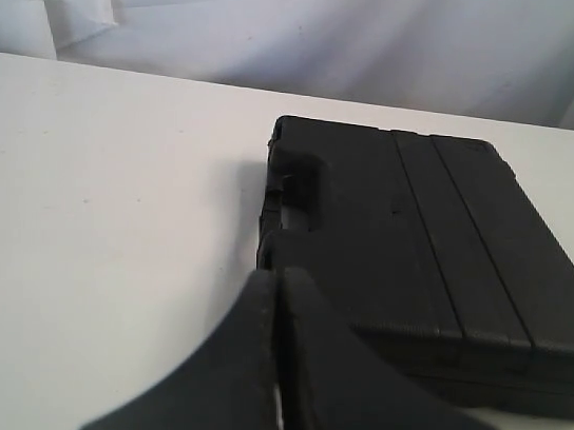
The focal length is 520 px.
Which is closer to the camera if you compare pixel [316, 389] and pixel [356, 330]?
Pixel [316, 389].

For the log: distance between pixel [281, 123] and pixel [153, 25]? Roughly is fine.
34 centimetres.

What depth does the camera see pixel [405, 352] at? Roughly is fine.
28 centimetres.

